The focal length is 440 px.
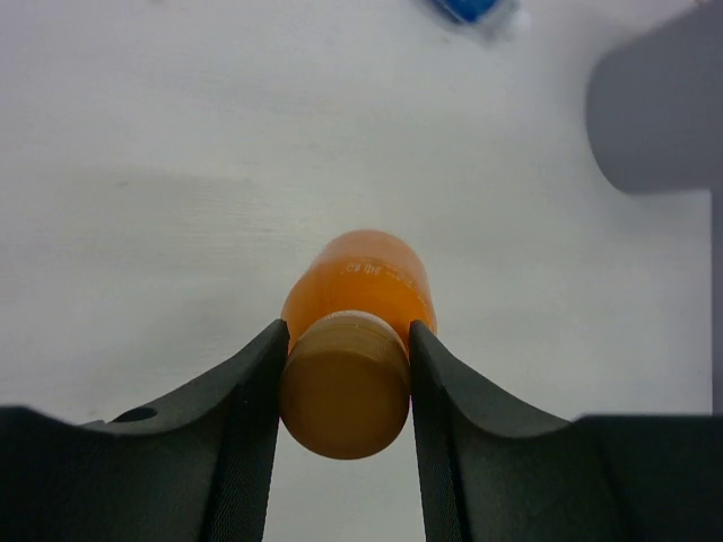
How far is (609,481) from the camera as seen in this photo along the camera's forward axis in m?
0.030

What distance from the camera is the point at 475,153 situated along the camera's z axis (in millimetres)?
449

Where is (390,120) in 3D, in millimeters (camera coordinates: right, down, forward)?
(20, -140, 400)

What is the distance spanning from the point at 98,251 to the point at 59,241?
0.075 ft

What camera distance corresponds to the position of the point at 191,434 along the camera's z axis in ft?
0.224

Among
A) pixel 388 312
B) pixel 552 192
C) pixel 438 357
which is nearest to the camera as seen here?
pixel 438 357

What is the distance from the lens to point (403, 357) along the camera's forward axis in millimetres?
120

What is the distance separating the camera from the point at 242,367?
3.99 inches

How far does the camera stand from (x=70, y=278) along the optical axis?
0.928 feet

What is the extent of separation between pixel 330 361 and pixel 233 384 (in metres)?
0.025

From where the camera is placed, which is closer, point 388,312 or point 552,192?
point 388,312

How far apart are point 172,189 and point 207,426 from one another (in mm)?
277

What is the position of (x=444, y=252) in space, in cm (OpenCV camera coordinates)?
(7.4, -2.2, 43.1)

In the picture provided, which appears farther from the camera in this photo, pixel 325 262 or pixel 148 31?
pixel 148 31

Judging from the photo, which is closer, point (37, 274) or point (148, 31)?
point (37, 274)

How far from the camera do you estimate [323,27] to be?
367mm

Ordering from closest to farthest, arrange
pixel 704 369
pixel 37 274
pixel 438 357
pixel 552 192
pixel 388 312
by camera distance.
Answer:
1. pixel 438 357
2. pixel 388 312
3. pixel 37 274
4. pixel 552 192
5. pixel 704 369

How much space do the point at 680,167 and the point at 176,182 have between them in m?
0.512

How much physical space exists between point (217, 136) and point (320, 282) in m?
0.223

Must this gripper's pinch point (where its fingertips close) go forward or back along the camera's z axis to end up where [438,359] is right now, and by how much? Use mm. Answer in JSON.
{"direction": "back", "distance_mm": 45}

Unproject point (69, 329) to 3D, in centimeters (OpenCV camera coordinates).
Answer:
(-19.4, 3.5, 28.3)

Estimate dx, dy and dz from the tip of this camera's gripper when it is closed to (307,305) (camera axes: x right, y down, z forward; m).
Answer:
(-0.013, -0.014, 0.002)

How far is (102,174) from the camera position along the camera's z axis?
291 millimetres

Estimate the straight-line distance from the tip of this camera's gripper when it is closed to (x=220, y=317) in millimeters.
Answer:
208

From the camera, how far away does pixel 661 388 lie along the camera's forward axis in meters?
0.625

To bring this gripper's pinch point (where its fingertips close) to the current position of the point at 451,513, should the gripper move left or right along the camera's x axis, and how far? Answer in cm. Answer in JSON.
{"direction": "right", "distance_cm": 2.1}

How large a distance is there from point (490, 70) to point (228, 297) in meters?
0.353
